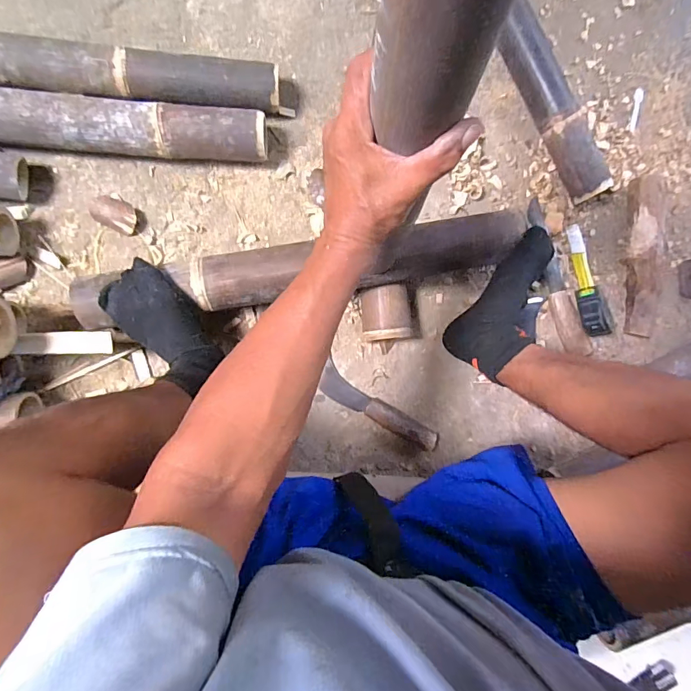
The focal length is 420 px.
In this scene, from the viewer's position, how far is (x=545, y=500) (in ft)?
1.429

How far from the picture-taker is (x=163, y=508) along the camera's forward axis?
0.851 ft

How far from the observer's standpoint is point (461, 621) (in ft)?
0.856

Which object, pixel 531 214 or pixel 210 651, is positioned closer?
pixel 210 651

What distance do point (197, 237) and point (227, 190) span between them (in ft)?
0.296

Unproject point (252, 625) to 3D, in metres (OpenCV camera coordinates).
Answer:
(-0.049, 0.147, 0.219)

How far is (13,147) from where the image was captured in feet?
2.045

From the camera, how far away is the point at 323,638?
0.215 meters

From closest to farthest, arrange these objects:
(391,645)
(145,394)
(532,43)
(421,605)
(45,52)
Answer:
(391,645) → (421,605) → (145,394) → (45,52) → (532,43)

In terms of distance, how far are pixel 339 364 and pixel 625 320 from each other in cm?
53.1

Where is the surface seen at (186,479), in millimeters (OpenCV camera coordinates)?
(-103, 87, 270)

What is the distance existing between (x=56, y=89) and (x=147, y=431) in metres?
0.539

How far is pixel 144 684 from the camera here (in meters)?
0.176

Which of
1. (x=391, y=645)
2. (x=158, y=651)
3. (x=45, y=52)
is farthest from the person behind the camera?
(x=45, y=52)

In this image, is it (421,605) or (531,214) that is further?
(531,214)

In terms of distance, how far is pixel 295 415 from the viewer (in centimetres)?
31.8

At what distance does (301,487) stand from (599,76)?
885 mm

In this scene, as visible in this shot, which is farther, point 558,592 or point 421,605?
point 558,592

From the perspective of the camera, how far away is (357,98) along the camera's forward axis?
0.291m

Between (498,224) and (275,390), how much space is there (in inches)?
17.76

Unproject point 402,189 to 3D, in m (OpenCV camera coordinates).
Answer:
(0.043, -0.118, 0.315)

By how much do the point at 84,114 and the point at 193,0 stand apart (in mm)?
266

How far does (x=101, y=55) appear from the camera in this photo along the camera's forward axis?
590 mm
